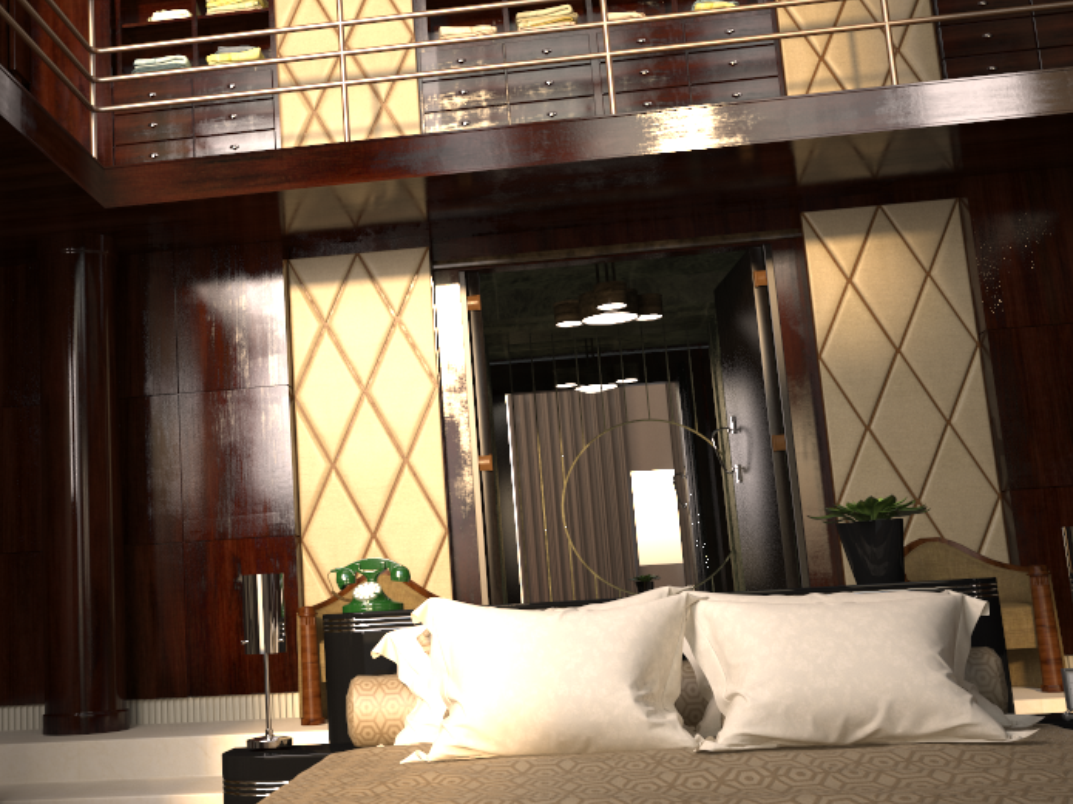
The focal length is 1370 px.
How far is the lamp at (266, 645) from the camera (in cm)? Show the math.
Opposite edges: (262, 573), (268, 750)
True span ≈ 40.6 cm
Span in the image = √((268 - 262)² + (750 - 573)²) = 177 px
Distance = focal length × true span / span in the image = 1370 × 40.6 / 177 = 314.2 cm
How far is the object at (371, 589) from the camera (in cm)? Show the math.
Opposite edges: (335, 578), (410, 578)
True span ≈ 18.6 cm
Span in the image = 410 - 335 = 75 px
Distance = focal length × true span / span in the image = 1370 × 18.6 / 75 = 339.8 cm
